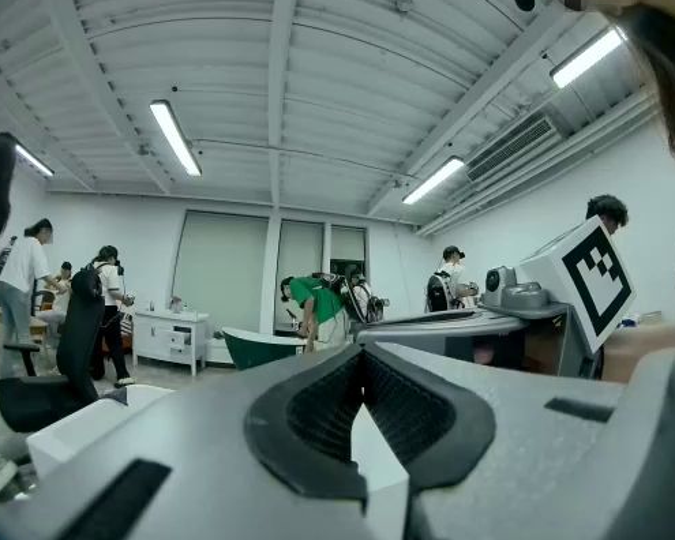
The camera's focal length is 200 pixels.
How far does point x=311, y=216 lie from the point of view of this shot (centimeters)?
378.6cm

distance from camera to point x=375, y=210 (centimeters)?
347.5cm

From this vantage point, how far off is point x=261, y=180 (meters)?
3.023m

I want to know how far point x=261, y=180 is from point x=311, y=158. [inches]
40.8in

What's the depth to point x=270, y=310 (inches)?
130.7in

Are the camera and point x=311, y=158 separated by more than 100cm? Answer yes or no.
yes

